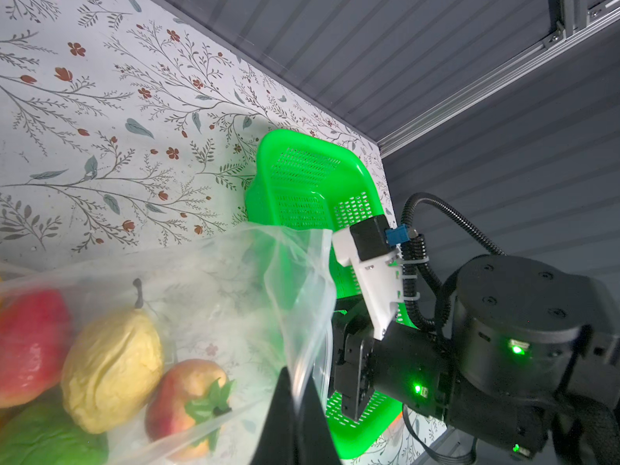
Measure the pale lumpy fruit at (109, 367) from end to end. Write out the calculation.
Actual size ≈ 6.6 cm
Edge pixels: (88, 325), (134, 415)
Size in the image = √((134 - 88)² + (415 - 325)²) = 101 px
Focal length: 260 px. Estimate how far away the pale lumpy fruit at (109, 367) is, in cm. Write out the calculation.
Depth = focal length · actual size / size in the image = 260 · 6.6 / 101 = 17.0 cm
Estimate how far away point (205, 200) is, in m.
0.36
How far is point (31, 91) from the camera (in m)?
0.26
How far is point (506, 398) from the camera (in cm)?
15.0
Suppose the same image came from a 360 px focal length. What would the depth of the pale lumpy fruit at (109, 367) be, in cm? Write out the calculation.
Depth = focal length · actual size / size in the image = 360 · 6.6 / 101 = 23.5 cm
